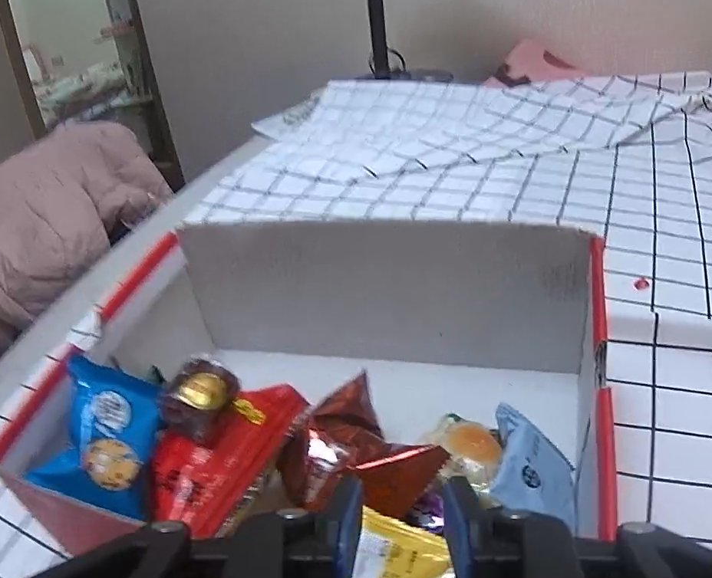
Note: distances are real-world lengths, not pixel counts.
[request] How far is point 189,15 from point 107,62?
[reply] 2.997 m
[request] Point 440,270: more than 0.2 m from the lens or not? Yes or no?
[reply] yes
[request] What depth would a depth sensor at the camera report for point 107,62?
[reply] 3.571 m
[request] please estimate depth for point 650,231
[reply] 0.485 m
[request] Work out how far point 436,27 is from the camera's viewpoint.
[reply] 0.969 m
